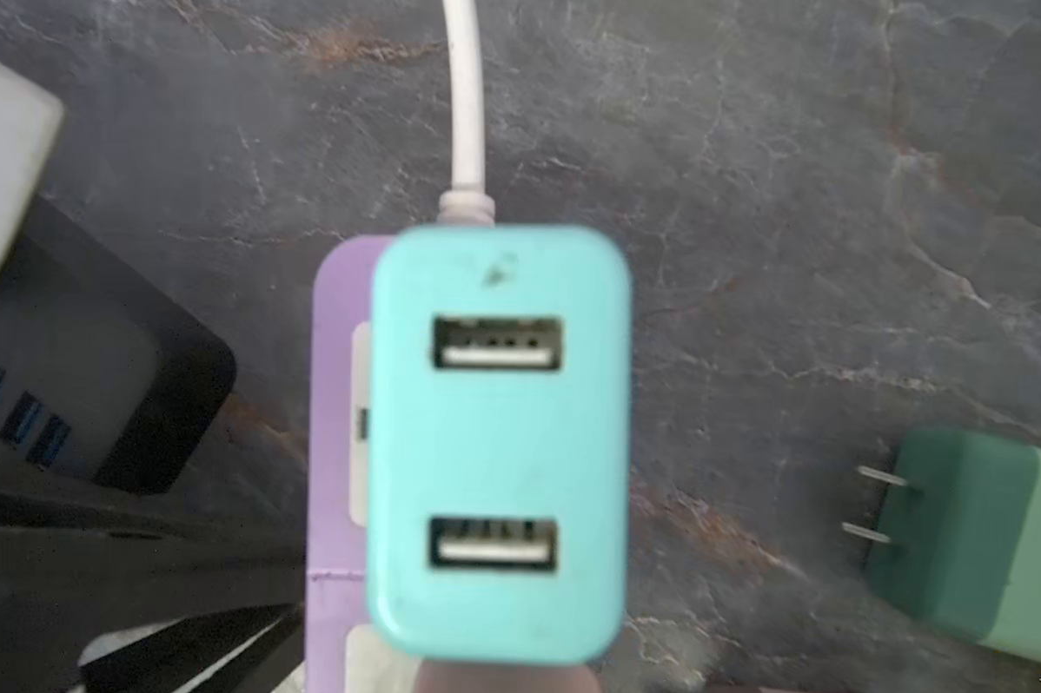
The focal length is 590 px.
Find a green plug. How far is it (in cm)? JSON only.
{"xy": [1024, 548], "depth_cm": 12.1}
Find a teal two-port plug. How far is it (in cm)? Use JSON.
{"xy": [498, 378], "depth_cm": 5.1}
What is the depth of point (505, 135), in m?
0.161
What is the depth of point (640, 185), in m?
0.157
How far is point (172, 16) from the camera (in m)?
0.172
